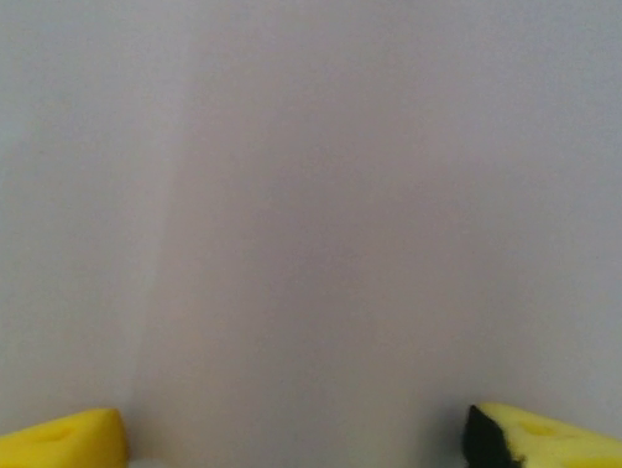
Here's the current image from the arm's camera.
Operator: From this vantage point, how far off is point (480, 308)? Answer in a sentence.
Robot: Relative to the camera, point (480, 308) sits at a depth of 9.1 centimeters.
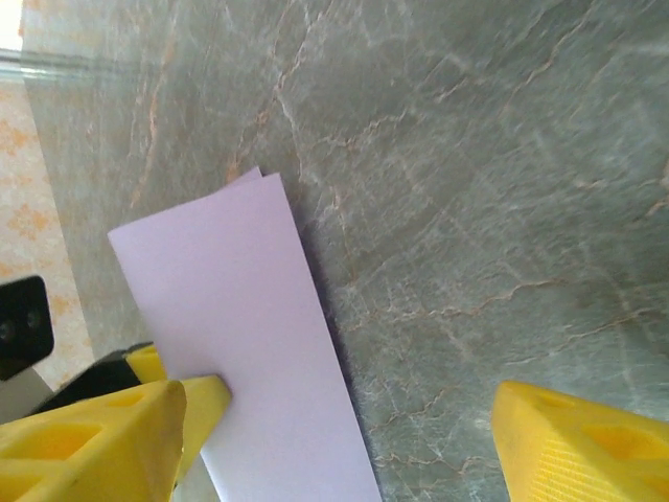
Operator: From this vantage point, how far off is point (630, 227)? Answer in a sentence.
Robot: Relative to the camera, point (630, 227) sits at a depth of 9.7 centimeters.
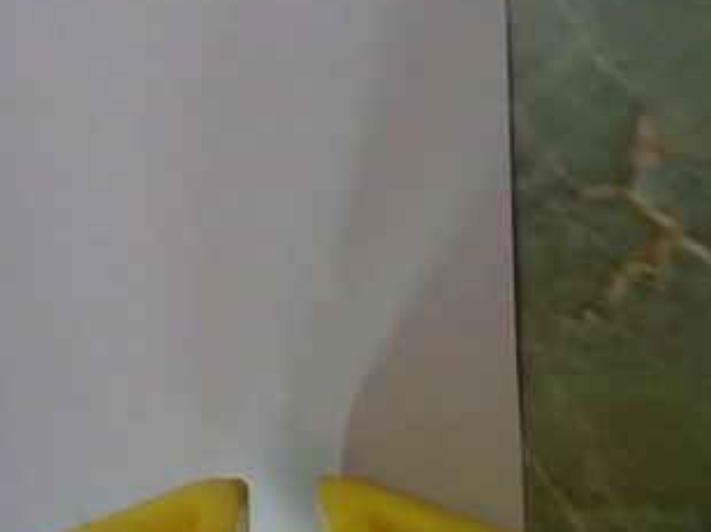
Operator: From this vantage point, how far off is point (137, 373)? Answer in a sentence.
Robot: Relative to the camera, point (137, 373) sits at a depth of 9.9 centimeters.
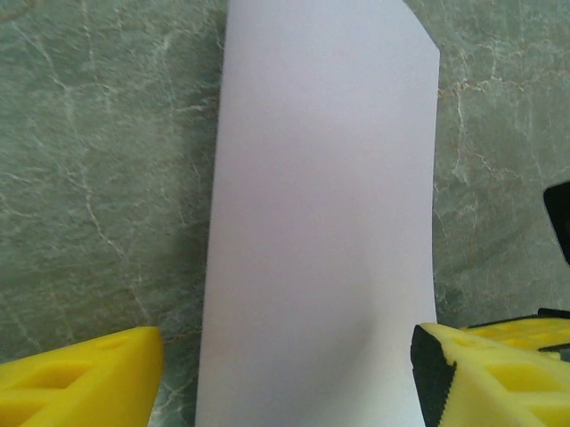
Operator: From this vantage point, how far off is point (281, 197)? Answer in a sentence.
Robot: Relative to the camera, point (281, 197) sits at a depth of 11.4 centimeters.
